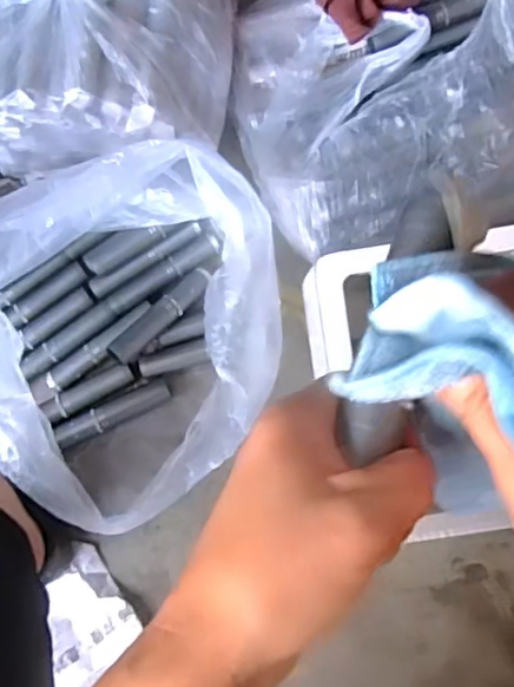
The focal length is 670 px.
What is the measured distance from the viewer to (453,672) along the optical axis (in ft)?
2.22

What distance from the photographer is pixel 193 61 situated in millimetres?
654

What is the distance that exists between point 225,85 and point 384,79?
0.16 metres

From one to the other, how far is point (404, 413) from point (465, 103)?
1.569ft

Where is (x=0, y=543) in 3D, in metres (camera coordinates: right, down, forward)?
(-0.203, 0.157, 0.532)

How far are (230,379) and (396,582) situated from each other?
0.27 metres

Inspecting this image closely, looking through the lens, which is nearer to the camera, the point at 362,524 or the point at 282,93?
the point at 362,524

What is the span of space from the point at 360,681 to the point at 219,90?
1.983 feet

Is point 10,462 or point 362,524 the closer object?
point 362,524

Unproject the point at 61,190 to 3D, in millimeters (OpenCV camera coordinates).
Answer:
(-182, -142, 607)

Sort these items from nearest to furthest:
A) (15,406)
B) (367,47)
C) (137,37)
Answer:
1. (15,406)
2. (137,37)
3. (367,47)

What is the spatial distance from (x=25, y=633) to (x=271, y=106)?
1.707 ft

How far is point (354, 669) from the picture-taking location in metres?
0.69

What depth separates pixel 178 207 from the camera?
0.66m

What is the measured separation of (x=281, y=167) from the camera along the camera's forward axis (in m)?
0.67

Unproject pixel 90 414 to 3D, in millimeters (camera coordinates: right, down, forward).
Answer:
(-170, 72, 681)

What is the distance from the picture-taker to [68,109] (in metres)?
0.62

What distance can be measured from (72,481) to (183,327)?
0.19 meters

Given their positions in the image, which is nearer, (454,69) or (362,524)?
(362,524)

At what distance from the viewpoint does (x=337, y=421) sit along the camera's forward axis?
0.25 m

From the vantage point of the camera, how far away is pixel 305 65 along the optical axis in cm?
67.6

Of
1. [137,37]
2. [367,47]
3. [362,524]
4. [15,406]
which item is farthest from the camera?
[367,47]

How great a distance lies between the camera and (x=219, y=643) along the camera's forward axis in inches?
8.43
